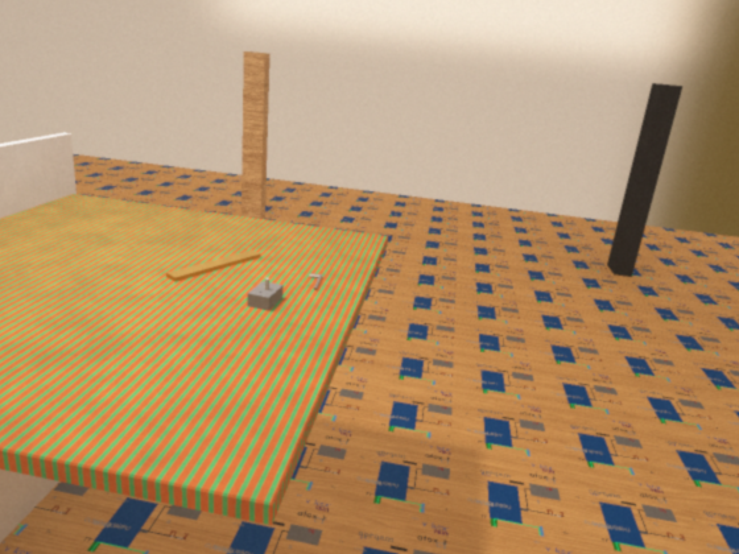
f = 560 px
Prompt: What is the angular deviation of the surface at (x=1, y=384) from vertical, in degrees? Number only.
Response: 90

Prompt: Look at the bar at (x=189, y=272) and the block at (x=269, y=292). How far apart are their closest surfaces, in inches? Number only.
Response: 6

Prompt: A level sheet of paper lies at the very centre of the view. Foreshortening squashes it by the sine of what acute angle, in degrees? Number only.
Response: 22

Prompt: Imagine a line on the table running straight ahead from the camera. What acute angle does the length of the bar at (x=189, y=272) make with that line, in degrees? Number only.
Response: 36

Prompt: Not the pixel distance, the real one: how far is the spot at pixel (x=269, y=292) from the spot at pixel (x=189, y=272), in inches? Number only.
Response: 8

